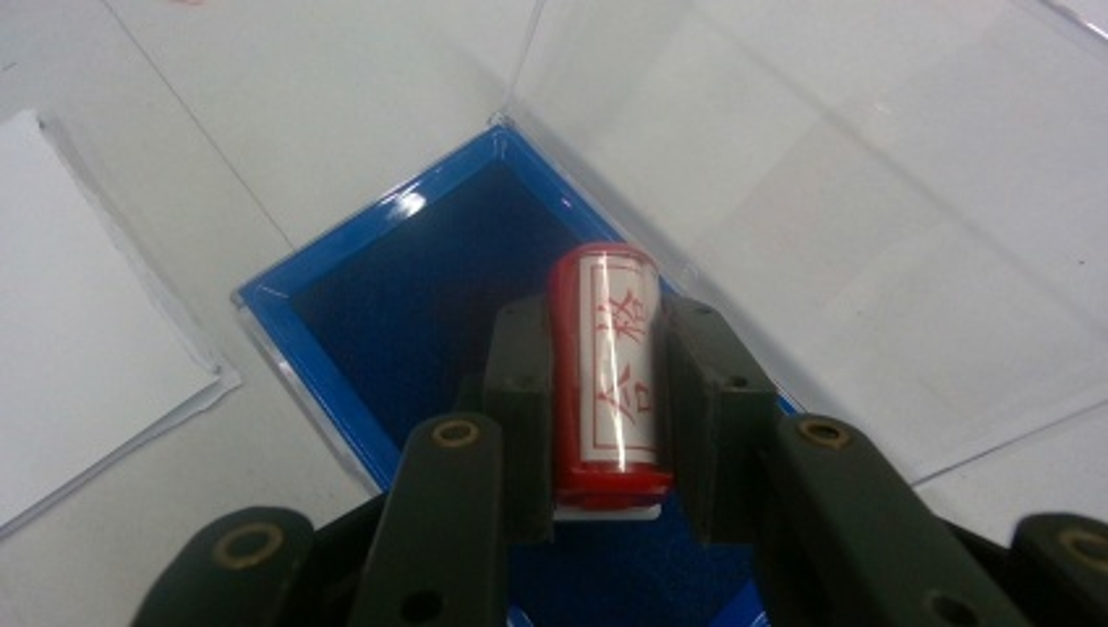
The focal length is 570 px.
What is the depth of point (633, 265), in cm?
9.8
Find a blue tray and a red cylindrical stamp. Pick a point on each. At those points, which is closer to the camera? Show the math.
Blue tray: at (374, 306), depth ≈ 13.6 cm
Red cylindrical stamp: at (612, 476), depth ≈ 8.4 cm
Compare the depths: 8.4 < 13.6
Closer to the camera: red cylindrical stamp
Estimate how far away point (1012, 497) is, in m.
0.144
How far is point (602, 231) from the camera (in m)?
0.146
